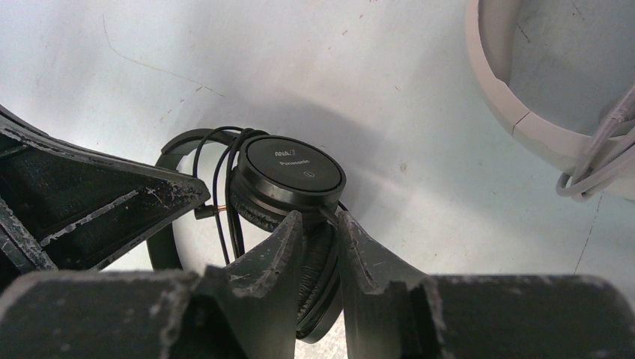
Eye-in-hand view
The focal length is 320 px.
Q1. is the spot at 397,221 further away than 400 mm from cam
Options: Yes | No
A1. No

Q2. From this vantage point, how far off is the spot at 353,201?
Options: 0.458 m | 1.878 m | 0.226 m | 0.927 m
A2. 0.226 m

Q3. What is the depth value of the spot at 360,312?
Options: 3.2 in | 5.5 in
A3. 3.2 in

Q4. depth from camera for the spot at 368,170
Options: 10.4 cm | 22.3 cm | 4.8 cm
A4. 22.3 cm

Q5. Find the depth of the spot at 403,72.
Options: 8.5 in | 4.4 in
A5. 8.5 in

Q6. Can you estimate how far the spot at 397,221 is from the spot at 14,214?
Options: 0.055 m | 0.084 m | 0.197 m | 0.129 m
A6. 0.197 m

